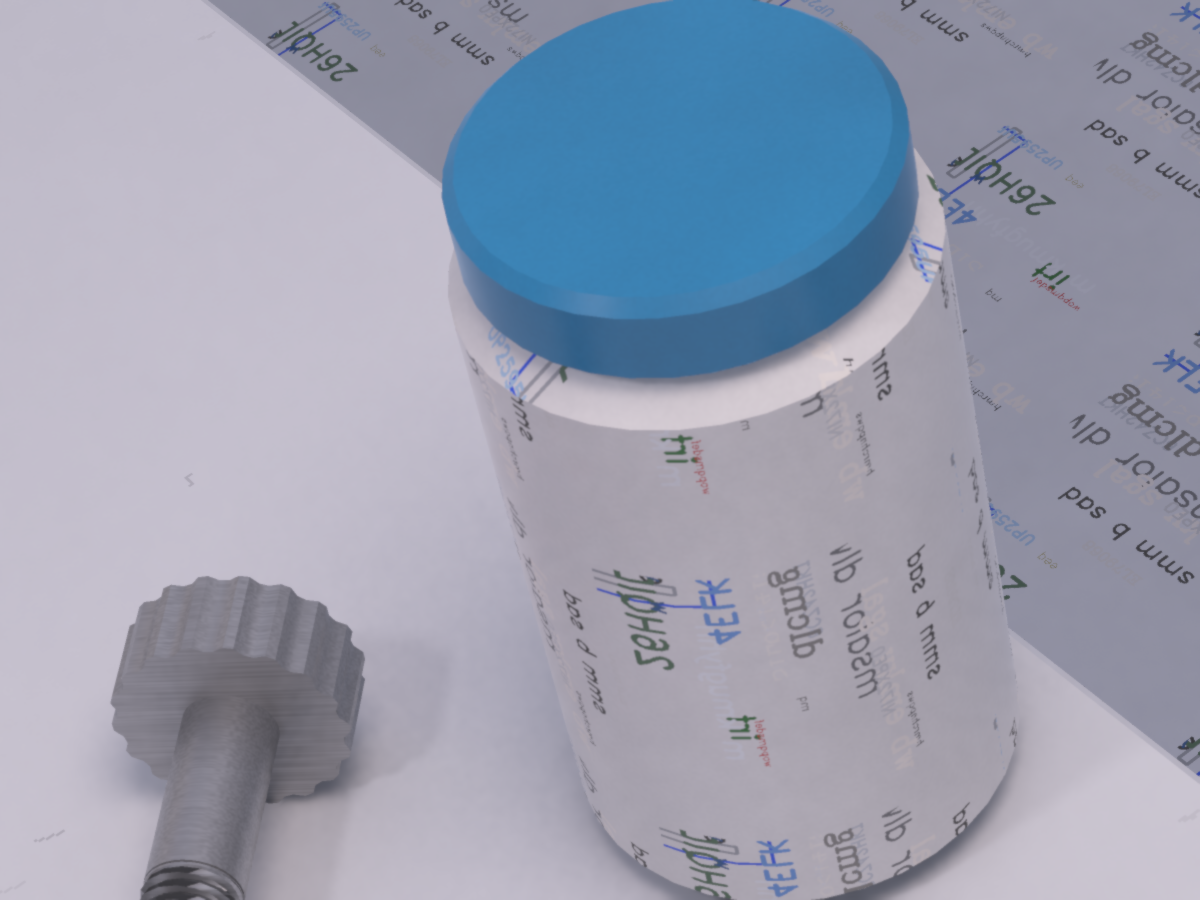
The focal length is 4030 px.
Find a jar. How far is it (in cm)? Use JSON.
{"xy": [736, 443], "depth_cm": 53.6}
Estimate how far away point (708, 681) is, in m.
0.571
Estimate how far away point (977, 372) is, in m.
1.970
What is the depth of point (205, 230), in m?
0.746
